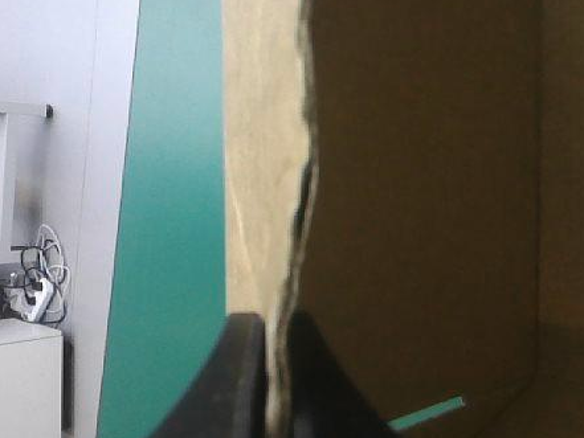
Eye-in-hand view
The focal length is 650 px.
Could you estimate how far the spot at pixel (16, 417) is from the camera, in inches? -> Maybe 94.4 inches.
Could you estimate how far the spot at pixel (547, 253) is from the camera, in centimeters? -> About 28.6 centimeters.
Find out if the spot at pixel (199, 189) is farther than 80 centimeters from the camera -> Nope
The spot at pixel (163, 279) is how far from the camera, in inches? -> 19.7 inches.
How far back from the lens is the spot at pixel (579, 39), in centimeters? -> 26.8 centimeters.
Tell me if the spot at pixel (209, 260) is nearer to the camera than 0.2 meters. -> Nope
